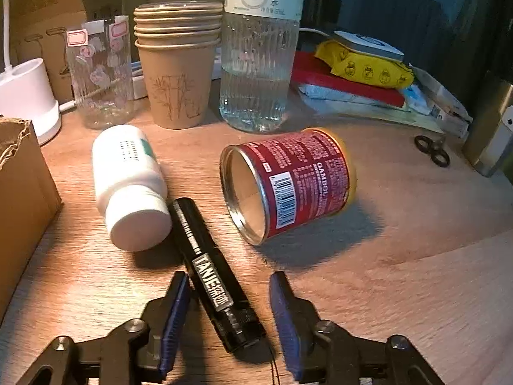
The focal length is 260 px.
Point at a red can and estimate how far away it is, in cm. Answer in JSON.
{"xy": [284, 182], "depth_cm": 11.4}
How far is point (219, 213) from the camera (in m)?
0.16
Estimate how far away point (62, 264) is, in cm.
12.7
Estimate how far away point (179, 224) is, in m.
0.13
